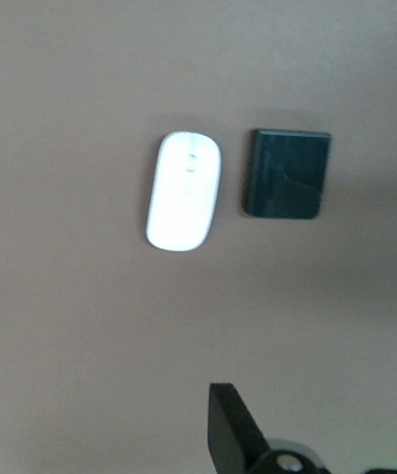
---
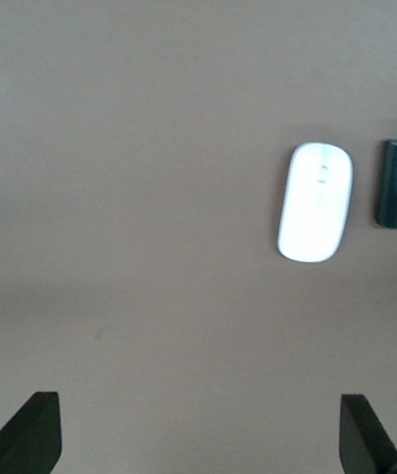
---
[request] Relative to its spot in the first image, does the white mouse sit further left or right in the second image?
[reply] right
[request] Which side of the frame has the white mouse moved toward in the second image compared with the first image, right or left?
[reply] right
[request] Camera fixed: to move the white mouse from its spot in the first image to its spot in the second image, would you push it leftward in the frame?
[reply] no
